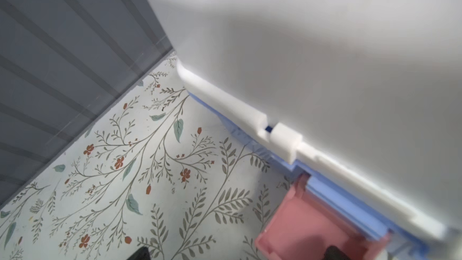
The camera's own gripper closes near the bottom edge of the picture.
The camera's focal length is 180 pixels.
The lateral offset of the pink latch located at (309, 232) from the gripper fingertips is 3.9 centimeters right.
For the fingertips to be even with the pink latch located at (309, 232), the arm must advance 0.5 centimeters.
